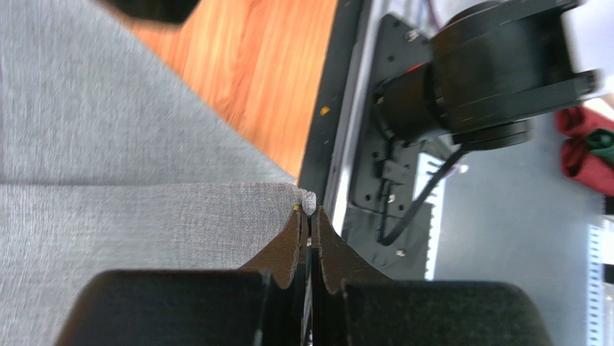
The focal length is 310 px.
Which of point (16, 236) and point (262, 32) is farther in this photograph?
point (262, 32)

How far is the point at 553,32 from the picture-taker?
0.17 metres

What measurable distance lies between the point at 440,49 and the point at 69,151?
9.50 inches

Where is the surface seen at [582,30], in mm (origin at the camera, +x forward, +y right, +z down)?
(168, 147, -79)

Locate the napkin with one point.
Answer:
(309, 201)

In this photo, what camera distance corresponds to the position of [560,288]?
0.43 m

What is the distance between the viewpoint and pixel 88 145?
19.3 centimetres

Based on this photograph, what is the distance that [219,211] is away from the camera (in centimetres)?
19.0

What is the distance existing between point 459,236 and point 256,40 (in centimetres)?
28.3

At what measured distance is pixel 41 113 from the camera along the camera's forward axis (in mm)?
182

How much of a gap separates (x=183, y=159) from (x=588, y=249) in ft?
1.92

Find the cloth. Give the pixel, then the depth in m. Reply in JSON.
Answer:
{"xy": [108, 159], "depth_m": 0.197}

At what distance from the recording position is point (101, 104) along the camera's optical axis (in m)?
0.20

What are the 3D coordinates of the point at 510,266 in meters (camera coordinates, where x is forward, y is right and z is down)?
(0.378, 0.244, 0.111)

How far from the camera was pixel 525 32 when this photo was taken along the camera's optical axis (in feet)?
0.57

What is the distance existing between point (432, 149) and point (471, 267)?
13.9 centimetres

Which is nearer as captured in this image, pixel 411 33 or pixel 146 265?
pixel 146 265

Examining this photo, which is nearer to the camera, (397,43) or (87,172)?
(87,172)

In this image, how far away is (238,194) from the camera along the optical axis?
188mm
